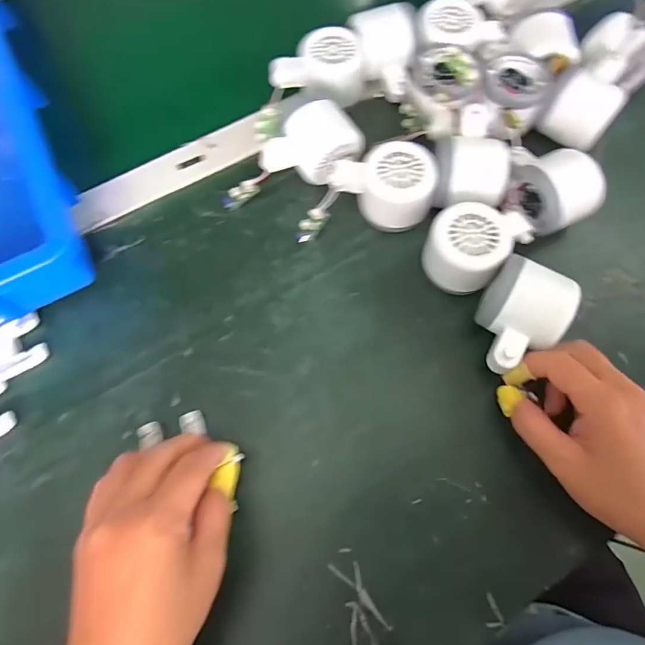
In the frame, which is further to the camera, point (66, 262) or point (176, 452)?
point (66, 262)

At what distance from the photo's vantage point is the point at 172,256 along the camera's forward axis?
0.377m

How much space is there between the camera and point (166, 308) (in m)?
0.364

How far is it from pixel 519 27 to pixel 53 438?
0.527m

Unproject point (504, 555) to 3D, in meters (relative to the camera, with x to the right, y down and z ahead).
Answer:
(0.120, 0.151, 0.299)

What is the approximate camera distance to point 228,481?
30.0 cm

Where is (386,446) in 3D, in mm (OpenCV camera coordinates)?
(47, 89, 329)

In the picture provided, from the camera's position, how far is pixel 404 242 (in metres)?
0.369

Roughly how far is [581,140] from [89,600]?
47.1 centimetres

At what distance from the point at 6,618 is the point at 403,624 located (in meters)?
0.252

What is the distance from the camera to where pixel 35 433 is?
1.106 feet

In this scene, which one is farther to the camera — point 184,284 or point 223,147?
point 223,147

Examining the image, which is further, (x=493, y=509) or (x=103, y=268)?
(x=103, y=268)

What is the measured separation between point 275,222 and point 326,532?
0.804 ft

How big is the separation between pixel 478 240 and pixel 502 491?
175 mm

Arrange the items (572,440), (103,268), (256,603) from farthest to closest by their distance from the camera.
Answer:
(103,268), (256,603), (572,440)

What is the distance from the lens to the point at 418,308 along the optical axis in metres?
0.352

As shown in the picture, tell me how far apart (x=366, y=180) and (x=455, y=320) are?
5.09 inches

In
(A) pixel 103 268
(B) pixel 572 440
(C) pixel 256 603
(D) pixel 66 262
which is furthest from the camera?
(A) pixel 103 268

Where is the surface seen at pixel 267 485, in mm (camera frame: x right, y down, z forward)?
(-38, 114, 327)

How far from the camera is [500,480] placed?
31.2 cm

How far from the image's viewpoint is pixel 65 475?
333mm

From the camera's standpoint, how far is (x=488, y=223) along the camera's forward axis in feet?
1.055
